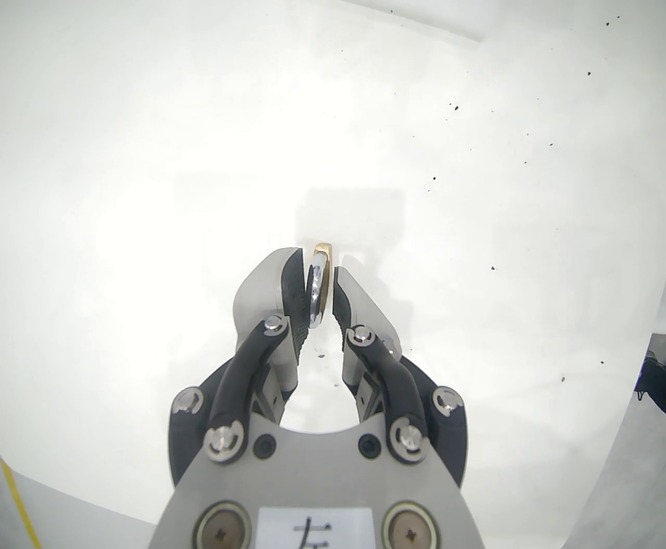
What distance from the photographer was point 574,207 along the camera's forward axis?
0.15m

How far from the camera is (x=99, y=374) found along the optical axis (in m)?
0.20

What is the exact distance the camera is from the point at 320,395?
0.615ft

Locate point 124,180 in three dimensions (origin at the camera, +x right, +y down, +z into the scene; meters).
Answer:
(-0.142, -0.067, 0.169)

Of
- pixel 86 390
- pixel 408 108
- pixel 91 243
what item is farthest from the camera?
pixel 86 390

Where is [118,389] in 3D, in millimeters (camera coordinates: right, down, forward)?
(-172, 96, 197)

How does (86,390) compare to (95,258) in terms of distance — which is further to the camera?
(86,390)

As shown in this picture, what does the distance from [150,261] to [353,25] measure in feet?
0.68

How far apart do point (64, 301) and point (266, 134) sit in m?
0.21

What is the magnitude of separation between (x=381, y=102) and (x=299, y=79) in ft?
0.17

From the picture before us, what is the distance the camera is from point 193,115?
15.9 cm

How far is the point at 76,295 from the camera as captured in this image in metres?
0.19

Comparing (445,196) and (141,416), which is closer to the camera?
(445,196)

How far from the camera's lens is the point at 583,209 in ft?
0.51

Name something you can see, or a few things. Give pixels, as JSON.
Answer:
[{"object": "brass lock", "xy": [323, 250]}]

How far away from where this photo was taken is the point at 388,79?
0.487 feet

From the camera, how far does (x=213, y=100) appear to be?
0.513 feet

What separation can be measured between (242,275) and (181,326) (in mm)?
64
